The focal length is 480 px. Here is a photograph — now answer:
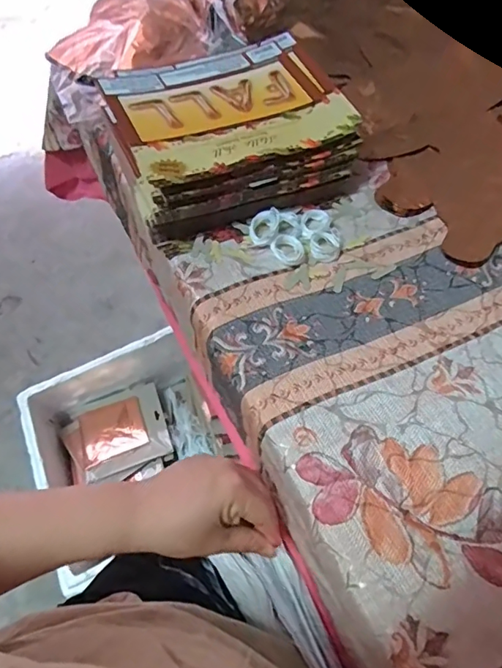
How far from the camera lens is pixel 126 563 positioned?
478 millimetres

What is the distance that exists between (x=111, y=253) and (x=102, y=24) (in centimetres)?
80.8

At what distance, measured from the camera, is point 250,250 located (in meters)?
0.439

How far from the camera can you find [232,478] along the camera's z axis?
1.148 ft

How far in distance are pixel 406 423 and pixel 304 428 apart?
7.5 centimetres

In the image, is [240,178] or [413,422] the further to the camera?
[240,178]

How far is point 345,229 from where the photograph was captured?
0.454 meters

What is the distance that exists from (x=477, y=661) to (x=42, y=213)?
4.979 ft

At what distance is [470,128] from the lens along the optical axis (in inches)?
20.40

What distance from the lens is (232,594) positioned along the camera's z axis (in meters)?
0.430

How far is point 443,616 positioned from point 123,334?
1.101 metres

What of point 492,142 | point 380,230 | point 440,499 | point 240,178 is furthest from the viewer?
point 492,142

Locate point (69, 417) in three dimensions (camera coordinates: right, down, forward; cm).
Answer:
(-37.2, 17.1, 98.7)

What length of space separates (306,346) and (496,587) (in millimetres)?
202

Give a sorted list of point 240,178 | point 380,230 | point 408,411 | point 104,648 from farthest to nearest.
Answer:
point 380,230
point 240,178
point 408,411
point 104,648

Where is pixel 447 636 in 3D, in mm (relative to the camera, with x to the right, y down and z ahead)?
(114, 176, 279)

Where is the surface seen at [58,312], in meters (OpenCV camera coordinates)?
(-0.526, -0.059, 1.321)

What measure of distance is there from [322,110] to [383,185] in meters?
0.095

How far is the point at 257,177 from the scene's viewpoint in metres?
0.423

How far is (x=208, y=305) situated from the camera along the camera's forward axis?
406mm

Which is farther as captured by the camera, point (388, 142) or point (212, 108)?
point (388, 142)

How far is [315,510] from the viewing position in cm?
32.0

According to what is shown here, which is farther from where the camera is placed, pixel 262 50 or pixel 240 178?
pixel 262 50
